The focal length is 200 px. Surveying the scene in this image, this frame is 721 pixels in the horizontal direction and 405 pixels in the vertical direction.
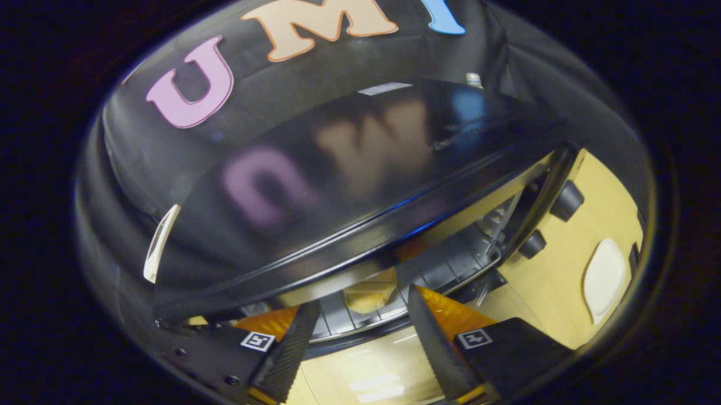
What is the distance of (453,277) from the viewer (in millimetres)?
172

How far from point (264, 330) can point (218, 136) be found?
0.596m

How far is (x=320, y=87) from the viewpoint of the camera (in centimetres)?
42.7

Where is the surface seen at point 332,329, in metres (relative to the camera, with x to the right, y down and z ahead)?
(-0.030, 0.147, 0.159)

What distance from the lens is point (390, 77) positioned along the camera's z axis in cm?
44.4

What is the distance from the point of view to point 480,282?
186 mm

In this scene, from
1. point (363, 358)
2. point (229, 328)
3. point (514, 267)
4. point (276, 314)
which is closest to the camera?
point (229, 328)

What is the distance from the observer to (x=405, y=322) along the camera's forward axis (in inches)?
6.28

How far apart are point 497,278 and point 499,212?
125 millimetres

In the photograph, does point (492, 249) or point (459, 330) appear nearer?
point (459, 330)

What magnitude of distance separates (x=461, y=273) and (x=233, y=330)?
20.2cm

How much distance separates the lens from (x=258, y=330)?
2.76 inches

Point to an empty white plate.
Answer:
(605,280)

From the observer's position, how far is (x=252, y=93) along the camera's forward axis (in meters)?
0.381

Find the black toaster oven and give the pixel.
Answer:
(339, 189)

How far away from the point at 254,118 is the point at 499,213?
577 millimetres

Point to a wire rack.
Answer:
(454,262)

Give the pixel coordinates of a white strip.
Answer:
[159,243]

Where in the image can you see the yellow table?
(545, 292)

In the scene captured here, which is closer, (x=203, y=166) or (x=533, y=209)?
(x=533, y=209)

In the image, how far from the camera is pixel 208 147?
0.444m

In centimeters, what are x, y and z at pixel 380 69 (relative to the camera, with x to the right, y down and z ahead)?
(4.8, -42.0, 41.8)
